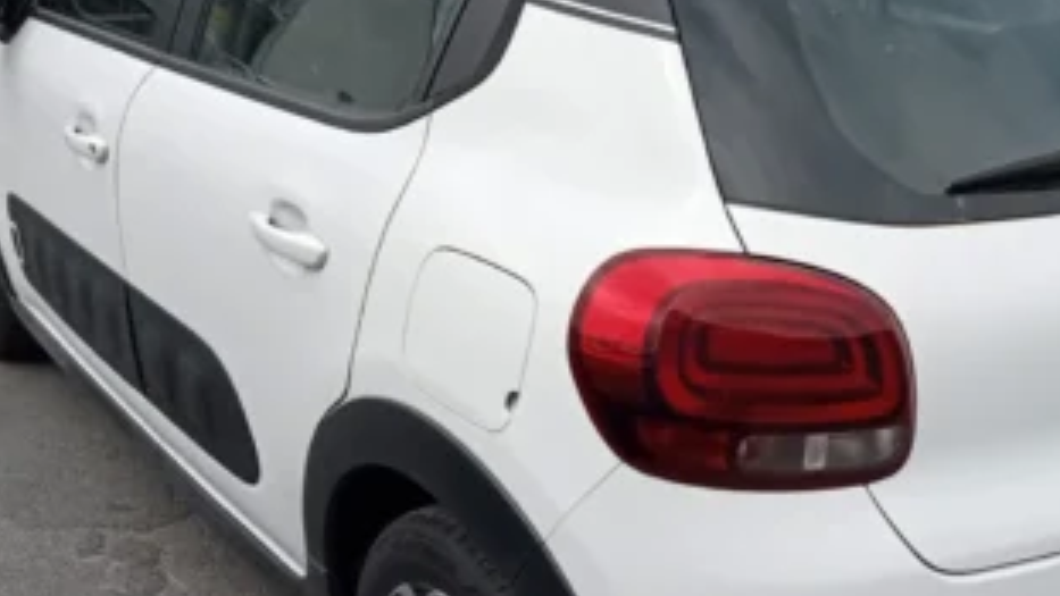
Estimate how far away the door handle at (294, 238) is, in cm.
224.9
